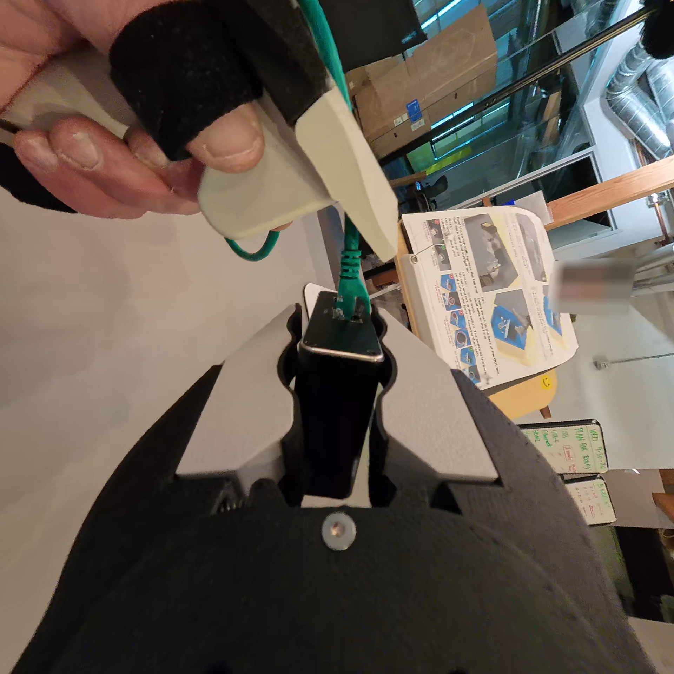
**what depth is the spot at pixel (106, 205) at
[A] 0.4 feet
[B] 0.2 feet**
A

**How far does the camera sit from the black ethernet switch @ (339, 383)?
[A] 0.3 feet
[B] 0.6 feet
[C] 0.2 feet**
A

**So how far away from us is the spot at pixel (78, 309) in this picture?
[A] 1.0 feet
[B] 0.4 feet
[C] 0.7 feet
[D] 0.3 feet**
C

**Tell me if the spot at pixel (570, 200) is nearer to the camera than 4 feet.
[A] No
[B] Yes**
A

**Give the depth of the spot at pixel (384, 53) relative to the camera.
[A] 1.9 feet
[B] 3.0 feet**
B

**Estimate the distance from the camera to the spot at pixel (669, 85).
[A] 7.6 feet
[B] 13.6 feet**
A

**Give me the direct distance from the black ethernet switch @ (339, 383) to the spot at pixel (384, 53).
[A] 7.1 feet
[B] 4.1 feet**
B

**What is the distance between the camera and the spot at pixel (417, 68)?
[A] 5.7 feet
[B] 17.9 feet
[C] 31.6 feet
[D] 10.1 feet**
D

